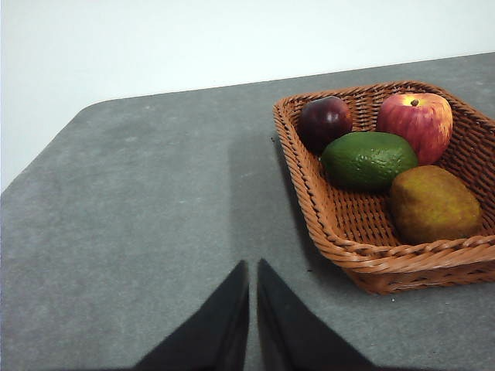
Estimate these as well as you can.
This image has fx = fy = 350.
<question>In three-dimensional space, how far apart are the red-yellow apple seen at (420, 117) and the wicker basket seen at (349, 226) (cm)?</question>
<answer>12.4 cm</answer>
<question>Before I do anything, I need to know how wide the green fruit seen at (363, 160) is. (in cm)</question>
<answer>5.4 cm</answer>
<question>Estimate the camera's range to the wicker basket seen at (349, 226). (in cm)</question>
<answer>29.7 cm</answer>
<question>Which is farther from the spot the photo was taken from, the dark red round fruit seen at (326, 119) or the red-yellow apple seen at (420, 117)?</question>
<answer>The dark red round fruit</answer>
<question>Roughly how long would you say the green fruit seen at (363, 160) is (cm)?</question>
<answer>8.3 cm</answer>
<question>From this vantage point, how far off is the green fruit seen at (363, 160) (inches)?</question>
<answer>12.0 in</answer>
